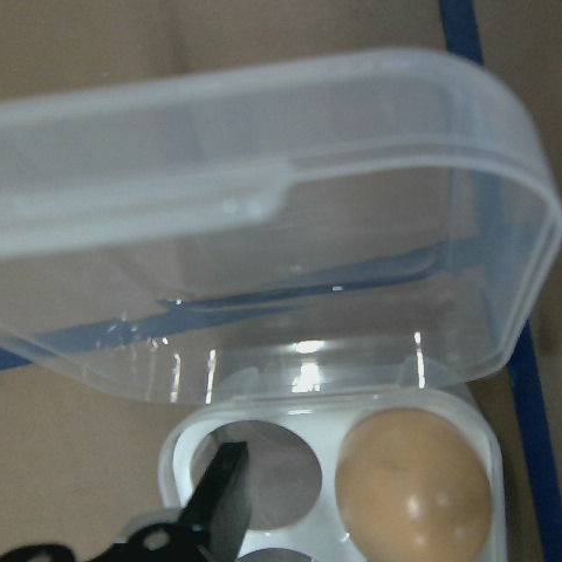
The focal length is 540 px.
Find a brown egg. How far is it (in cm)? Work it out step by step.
Position in the image: (412, 482)
Endpoints: (335, 485), (488, 485)
Size in the image = 488 − 335 = 153 px
Actual size ≈ 4.2 cm
Distance from the camera = focal length × actual size / size in the image = 540 × 4.2 / 153 = 14.8 cm
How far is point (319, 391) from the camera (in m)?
0.169
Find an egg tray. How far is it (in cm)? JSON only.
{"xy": [321, 420], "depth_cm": 16.5}
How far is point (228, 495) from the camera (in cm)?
12.3
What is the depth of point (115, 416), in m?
0.199
